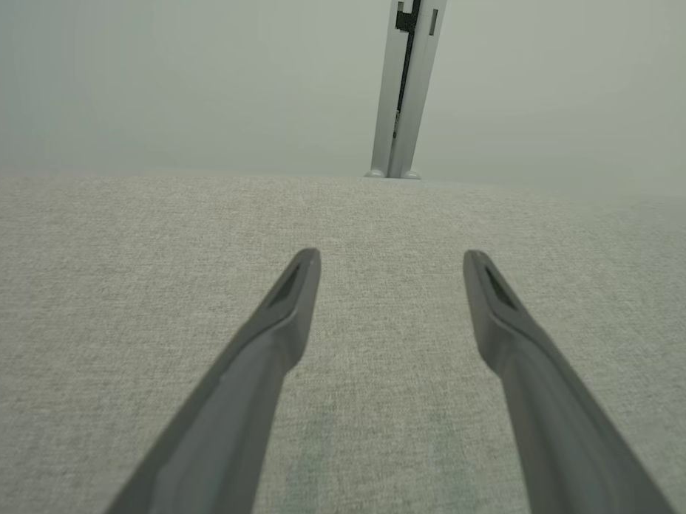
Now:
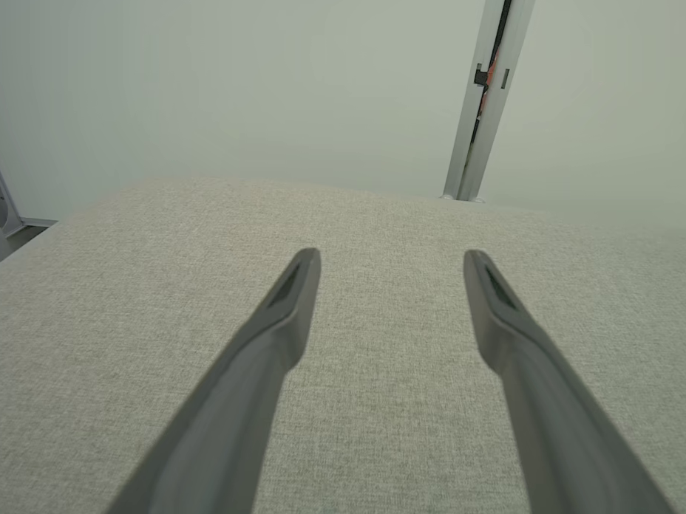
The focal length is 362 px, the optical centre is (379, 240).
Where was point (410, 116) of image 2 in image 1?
[320, 73]
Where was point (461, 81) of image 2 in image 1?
[380, 27]
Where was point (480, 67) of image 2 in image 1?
[401, 7]
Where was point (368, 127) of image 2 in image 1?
[268, 89]
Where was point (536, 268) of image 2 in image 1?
hidden
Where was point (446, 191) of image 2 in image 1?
[374, 166]
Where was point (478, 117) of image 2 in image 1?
[405, 73]
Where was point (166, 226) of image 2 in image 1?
out of view
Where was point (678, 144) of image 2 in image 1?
[623, 100]
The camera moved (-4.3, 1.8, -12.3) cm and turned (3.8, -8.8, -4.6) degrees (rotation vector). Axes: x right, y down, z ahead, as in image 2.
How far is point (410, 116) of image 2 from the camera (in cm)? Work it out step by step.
In image 1: (320, 73)
Lens distortion: small
Without the rotation = (320, 73) rotated by (-3.8, 8.8, 4.6) degrees = (389, 101)
Parallax in x = 389 − 410 = -21 px
Pixels from centre = 389 − 379 = 10 px
Depth = (focal length × move right − pixels from centre × move ahead) / parallax = (362 × (-4.3) − 10 × (-12.3)) / (-21) = (-1556.6 − (-123)) / (-21) = -1433.6 / (-21) = 68.3 cm
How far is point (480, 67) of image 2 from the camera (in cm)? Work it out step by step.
In image 1: (401, 7)
Lens distortion: small
Without the rotation = (401, 7) rotated by (-3.8, 8.8, 4.6) degrees = (473, 39)
Parallax in y = 39 − 67 = -28 px
Pixels from centre = 39 − 240 = -201 px
Depth = (focal length × move down − pixels from centre × move ahead) / parallax = (362 × 1.8 − (-201) × (-12.3)) / (-28) = (651.6 − 2472.3) / (-28) = -1820.7 / (-28) = 65.0 cm
